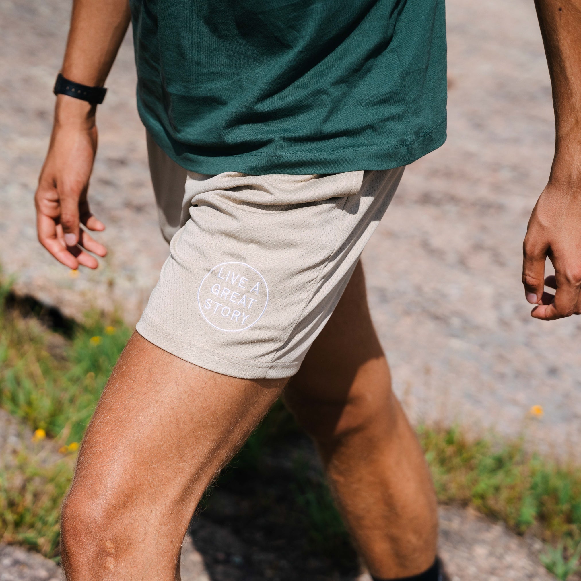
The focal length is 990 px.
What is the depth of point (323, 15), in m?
0.938
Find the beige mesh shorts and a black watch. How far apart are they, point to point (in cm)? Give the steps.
Beige mesh shorts: pixel (255, 261), depth ≈ 94.0 cm
Black watch: pixel (79, 90), depth ≈ 124.2 cm
Difference across the image ≈ 32.2 cm
Depth difference = 124.2 − 94.0 = 30.2 cm
Total distance = √(difference across the image² + depth difference²) = √(32.2² + 30.2²) = 44.1 cm
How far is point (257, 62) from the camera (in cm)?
97.3
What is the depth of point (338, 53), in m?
0.962
